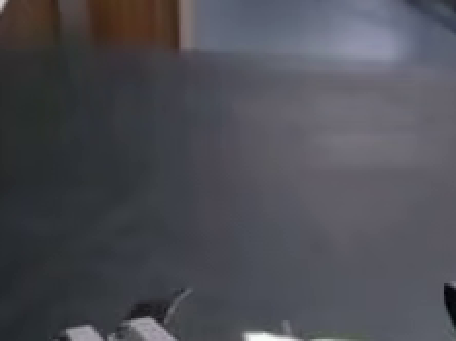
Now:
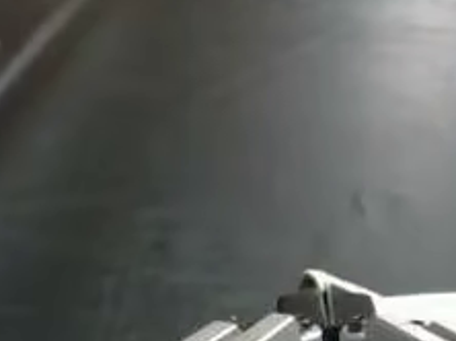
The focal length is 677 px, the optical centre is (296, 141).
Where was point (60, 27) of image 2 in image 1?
out of view
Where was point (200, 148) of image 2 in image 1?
out of view
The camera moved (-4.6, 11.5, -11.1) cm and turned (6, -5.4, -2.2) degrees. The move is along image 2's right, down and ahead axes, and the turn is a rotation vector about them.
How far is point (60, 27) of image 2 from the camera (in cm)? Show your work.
In image 1: out of view, so can't triangulate
Estimated depth ≈ 43.7 cm
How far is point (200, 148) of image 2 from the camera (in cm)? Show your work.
In image 1: out of view, so can't triangulate
Estimated depth ≈ 32.8 cm
